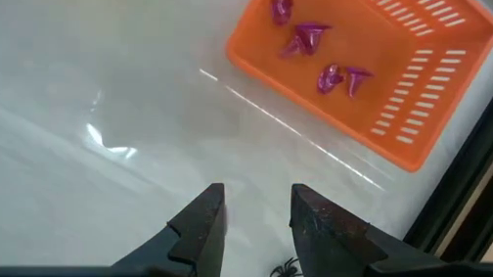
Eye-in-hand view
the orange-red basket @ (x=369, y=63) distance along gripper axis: 0.161 metres.
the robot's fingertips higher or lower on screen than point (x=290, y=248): Higher.
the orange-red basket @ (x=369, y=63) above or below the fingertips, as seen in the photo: Above.
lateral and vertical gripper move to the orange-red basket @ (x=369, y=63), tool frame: Right 0.094 metres and up 0.030 metres.
